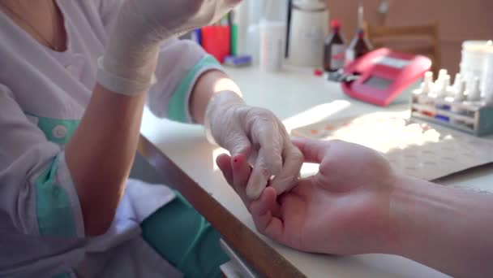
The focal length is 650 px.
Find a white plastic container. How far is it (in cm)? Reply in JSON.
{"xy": [272, 45], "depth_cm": 151.0}
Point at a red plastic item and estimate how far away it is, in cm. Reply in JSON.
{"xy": [384, 72], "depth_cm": 127.2}
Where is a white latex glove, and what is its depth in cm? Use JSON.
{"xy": [254, 141], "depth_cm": 89.5}
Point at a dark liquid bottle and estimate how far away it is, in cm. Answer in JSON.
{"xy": [334, 49], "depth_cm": 150.7}
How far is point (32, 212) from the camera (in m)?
0.89
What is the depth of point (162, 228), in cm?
108.7
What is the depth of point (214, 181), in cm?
93.8
